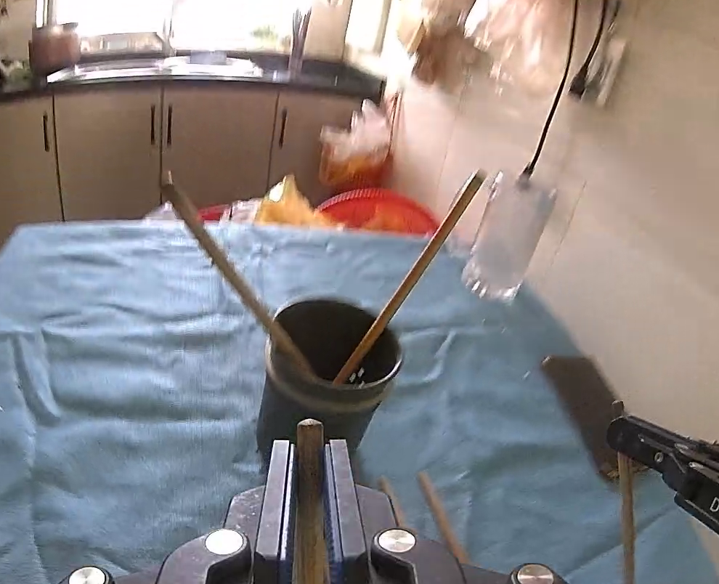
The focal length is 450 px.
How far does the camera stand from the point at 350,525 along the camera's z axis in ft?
0.253

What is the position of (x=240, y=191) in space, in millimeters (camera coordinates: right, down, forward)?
(-402, -353, 1480)

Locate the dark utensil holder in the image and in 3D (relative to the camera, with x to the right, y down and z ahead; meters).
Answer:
[330, 388], at (-0.015, 0.052, 0.237)

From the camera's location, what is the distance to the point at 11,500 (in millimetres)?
201

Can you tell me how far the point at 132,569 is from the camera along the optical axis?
0.199m

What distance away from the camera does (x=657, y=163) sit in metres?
0.504

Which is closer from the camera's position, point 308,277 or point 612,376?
point 308,277

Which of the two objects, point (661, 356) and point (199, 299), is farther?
point (661, 356)

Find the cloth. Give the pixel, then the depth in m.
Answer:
[82,399], 0.288 m

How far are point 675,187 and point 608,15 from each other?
0.980ft

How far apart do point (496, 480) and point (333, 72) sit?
65.29 inches

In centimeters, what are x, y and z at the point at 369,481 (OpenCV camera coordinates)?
(0.9, 13.5, 30.0)

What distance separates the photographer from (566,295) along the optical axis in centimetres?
69.2

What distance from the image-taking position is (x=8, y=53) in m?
1.255

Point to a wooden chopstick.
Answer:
[312,552]

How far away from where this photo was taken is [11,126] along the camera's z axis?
1.060m

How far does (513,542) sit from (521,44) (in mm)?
730

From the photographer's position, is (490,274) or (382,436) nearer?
(382,436)

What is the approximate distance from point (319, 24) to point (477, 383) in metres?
1.717

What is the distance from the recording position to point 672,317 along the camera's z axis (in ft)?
1.608

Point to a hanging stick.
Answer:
(628, 545)
